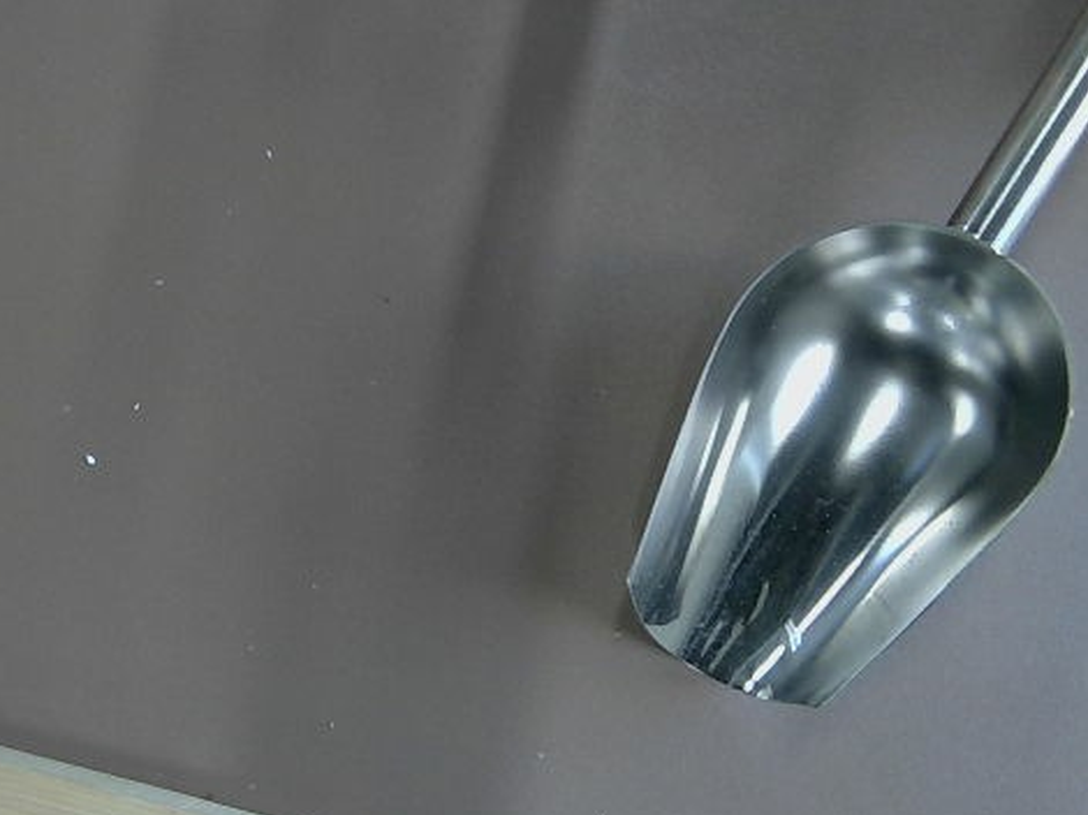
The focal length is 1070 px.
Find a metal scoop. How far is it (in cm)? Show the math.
Location: (876, 422)
Edges: (849, 229), (1061, 433)
Apparent size = √((1061 - 849)² + (433 - 229)²) = 294 px
True size ≈ 8.0 cm
Depth = focal length × true size / apparent size = 1070 × 8.0 / 294 = 29.1 cm
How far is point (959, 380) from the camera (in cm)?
30.7
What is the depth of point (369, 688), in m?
0.344
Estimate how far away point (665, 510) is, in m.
0.317
